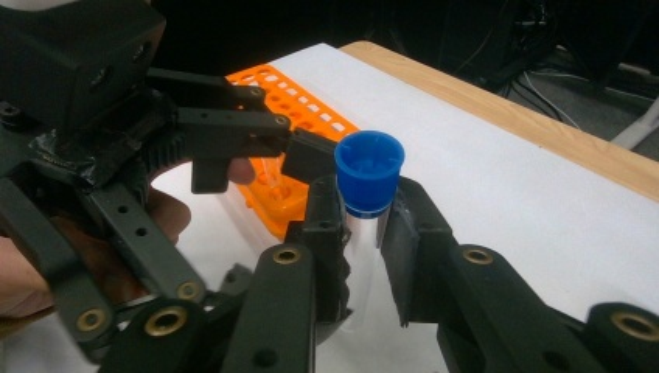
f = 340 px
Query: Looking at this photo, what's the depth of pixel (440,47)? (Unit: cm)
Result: 147.7 centimetres
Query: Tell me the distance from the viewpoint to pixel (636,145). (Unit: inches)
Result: 50.8 inches
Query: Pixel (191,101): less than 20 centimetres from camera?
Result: yes
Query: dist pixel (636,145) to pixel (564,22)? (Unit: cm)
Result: 75.8 centimetres
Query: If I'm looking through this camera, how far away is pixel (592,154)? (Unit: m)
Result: 0.390 metres
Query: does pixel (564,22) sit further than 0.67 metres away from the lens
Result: yes
